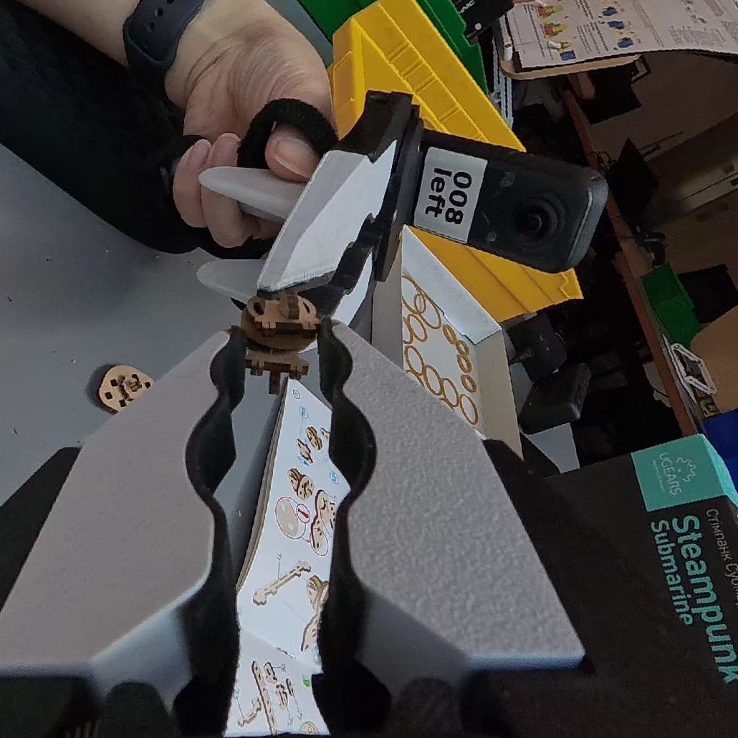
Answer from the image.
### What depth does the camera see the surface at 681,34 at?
44.2in

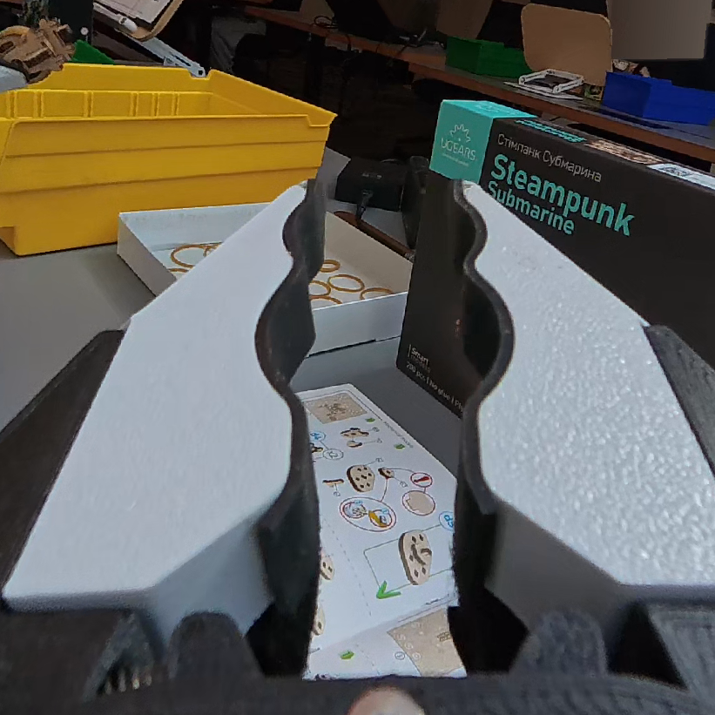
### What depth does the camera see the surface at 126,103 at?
27.0in

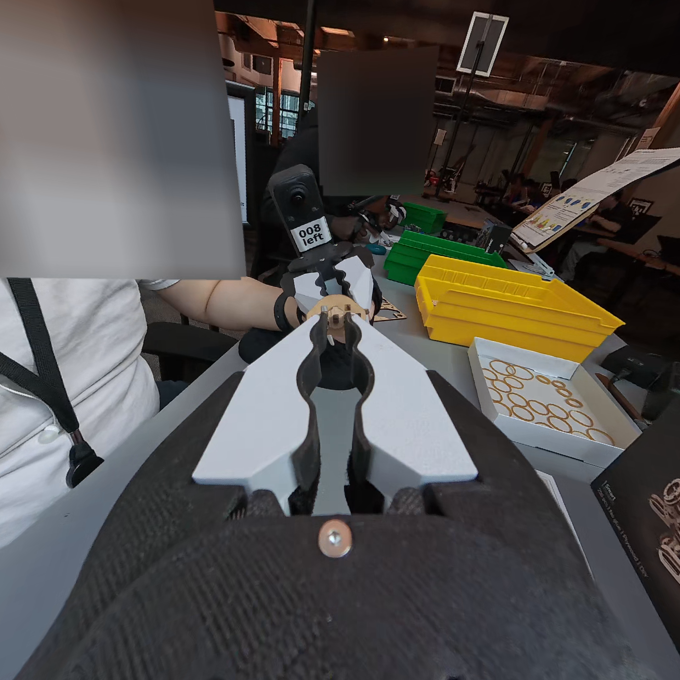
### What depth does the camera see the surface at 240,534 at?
2.0in

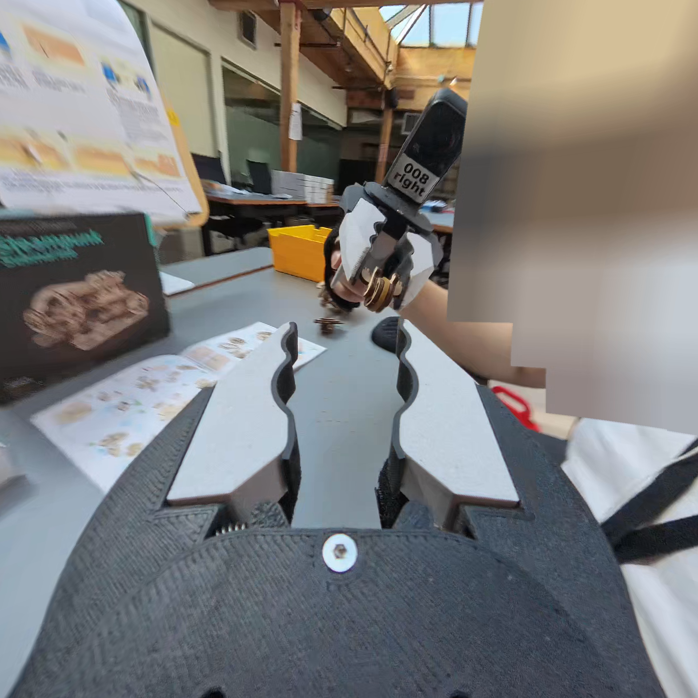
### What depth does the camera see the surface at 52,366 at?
12.5in

